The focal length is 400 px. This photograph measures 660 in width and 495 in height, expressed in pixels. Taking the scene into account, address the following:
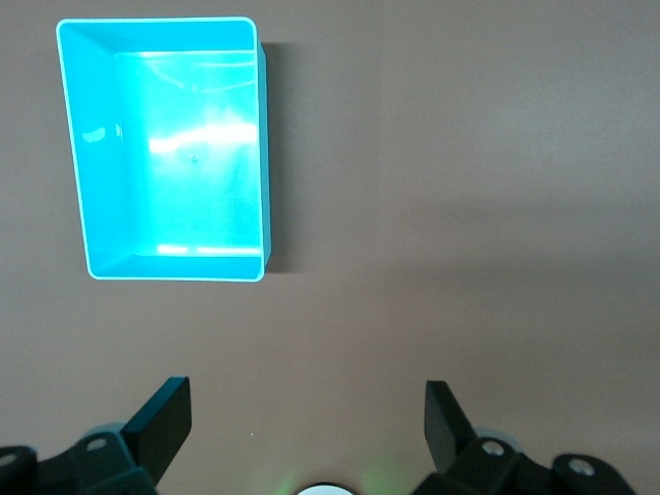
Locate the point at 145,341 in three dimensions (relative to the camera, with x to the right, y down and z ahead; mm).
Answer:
(-310, 149, 658)

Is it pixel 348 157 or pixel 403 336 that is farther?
pixel 403 336

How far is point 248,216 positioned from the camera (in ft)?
2.010

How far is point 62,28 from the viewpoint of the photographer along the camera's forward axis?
1.569 feet

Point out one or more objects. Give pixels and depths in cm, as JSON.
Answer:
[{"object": "cyan bin", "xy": [260, 135], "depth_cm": 52.0}]

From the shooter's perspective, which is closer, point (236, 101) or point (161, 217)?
point (236, 101)

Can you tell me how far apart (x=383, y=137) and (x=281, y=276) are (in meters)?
0.261

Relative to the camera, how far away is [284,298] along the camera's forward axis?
63.4cm

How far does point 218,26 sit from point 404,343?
20.39 inches

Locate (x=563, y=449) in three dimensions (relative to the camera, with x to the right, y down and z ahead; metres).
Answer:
(0.390, 0.334, 0.671)

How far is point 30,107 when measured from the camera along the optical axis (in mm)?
588

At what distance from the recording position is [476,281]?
0.617m

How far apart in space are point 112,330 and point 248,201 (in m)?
0.316

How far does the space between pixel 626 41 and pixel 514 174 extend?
0.224m

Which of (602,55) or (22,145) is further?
(22,145)

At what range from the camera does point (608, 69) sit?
549 millimetres

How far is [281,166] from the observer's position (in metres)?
0.592

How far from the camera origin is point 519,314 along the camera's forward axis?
626 millimetres
